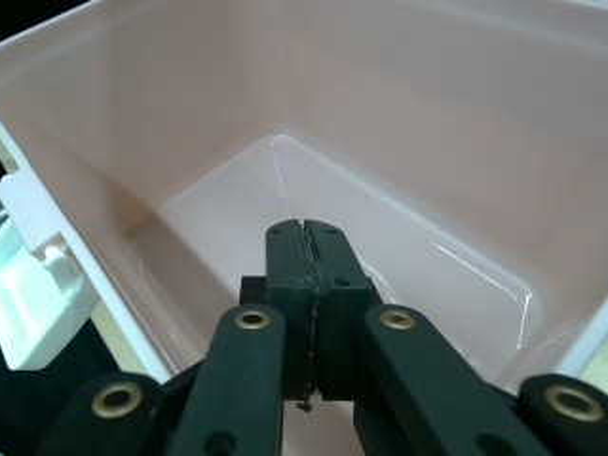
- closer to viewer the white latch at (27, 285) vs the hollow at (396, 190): The white latch
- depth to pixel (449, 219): 22.6 centimeters
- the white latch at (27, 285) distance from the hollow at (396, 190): 19.3 centimeters
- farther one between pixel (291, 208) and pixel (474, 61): Pixel (291, 208)
